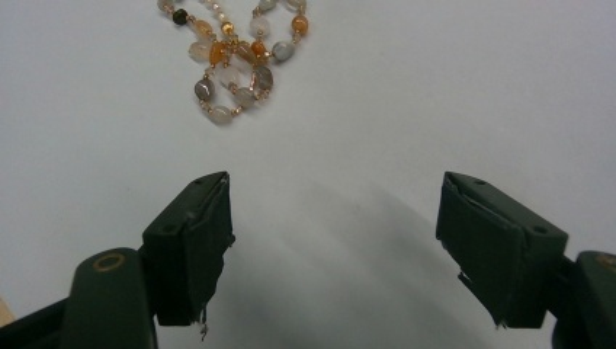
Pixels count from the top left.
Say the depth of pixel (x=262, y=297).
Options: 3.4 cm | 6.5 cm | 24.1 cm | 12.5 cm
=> 12.5 cm
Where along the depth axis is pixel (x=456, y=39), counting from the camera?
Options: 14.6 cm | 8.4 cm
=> 14.6 cm
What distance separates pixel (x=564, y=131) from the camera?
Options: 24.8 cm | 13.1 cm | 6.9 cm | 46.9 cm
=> 13.1 cm
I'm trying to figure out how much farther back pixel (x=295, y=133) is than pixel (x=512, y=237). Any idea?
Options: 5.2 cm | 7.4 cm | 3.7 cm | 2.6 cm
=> 7.4 cm
